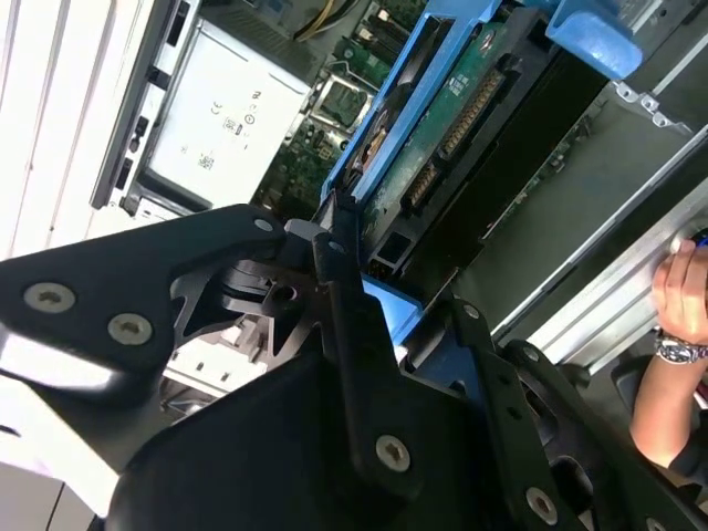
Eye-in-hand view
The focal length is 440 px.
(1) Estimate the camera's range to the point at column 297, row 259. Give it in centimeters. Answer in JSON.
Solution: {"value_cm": 11.4}
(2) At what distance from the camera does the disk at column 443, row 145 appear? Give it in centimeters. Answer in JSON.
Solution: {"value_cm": 11.7}
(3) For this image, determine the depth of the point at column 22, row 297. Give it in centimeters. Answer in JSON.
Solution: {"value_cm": 6.3}
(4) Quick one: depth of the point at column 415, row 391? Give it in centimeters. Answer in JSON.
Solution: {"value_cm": 8.6}
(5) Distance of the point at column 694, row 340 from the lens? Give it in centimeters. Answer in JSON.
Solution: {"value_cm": 55.1}
